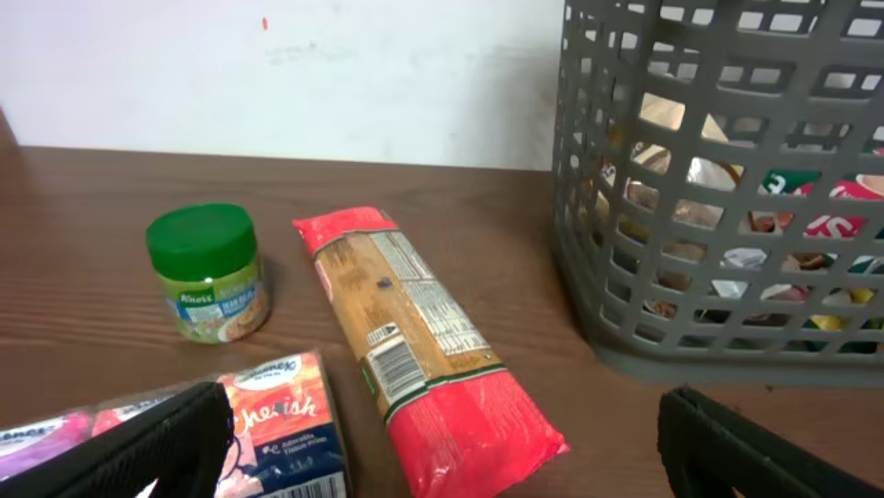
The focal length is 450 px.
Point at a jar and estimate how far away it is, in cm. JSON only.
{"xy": [200, 235], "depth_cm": 29.0}
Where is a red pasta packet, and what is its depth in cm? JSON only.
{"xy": [474, 437], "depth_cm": 23.8}
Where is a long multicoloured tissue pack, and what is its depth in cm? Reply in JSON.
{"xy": [286, 458], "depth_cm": 20.1}
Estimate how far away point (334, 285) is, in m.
0.352
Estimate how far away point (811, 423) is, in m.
0.290
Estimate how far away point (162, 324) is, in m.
0.338
